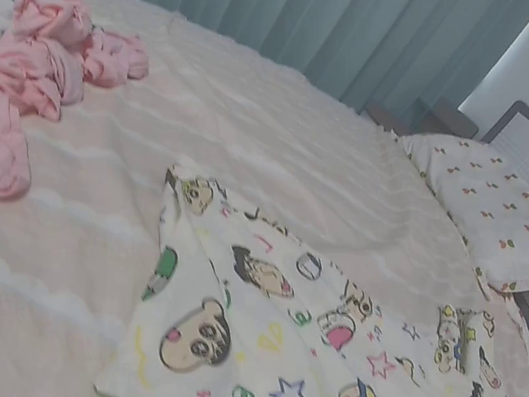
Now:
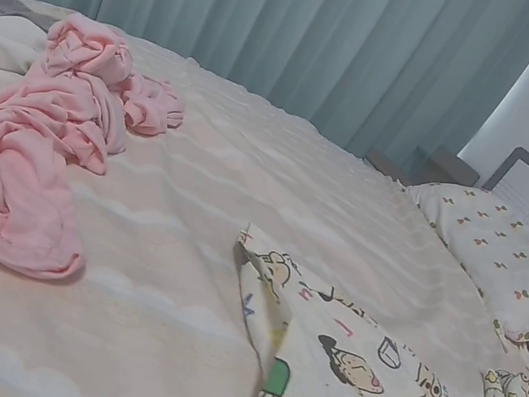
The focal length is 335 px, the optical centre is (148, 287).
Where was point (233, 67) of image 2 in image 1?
[223, 20]
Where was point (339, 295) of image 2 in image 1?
[265, 215]
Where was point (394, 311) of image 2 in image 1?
[338, 238]
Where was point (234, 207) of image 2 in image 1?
[178, 144]
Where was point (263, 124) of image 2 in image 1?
[241, 73]
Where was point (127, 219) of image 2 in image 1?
[70, 154]
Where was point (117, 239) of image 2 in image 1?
[58, 169]
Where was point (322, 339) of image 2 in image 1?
[236, 248]
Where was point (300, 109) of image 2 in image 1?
[292, 59]
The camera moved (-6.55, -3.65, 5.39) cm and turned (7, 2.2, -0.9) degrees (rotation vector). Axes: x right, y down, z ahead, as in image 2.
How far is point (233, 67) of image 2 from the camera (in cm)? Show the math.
In image 1: (223, 20)
Lens distortion: too large to triangulate
Depth by eye ≈ 115.5 cm
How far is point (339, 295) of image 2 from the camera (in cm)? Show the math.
In image 1: (265, 215)
Lens distortion: too large to triangulate
Depth by eye ≈ 27.0 cm
